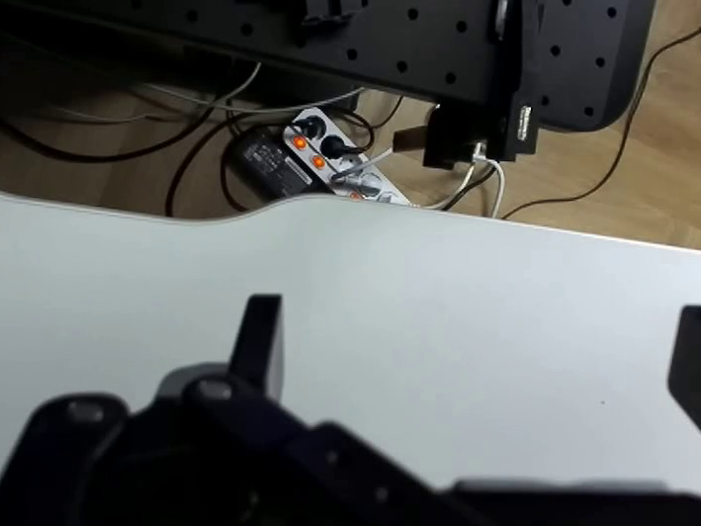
How far does the power strip at (341, 157) lie from the point of view of this shot (inches)? Format: JSON
=> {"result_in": 45.6}
How far does the point at (245, 34) lie from the point of view of this shot (inches)? Format: JSON
=> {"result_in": 16.1}
How far does the point at (118, 265) lie from the point of view of this shot (inches)? Format: JSON
=> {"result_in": 16.8}
How far does the point at (25, 393) lie from the point of view of this shot (inches)? Format: JSON
=> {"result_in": 16.7}
